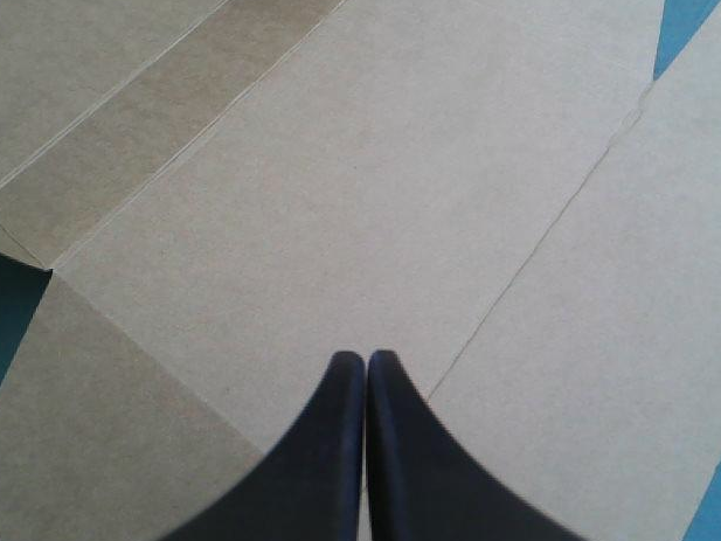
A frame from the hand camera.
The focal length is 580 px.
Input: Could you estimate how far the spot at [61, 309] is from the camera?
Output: approximately 11.3 inches
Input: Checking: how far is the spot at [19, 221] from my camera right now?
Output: approximately 12.4 inches
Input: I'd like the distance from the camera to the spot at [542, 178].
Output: approximately 11.5 inches
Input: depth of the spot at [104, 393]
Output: approximately 10.3 inches
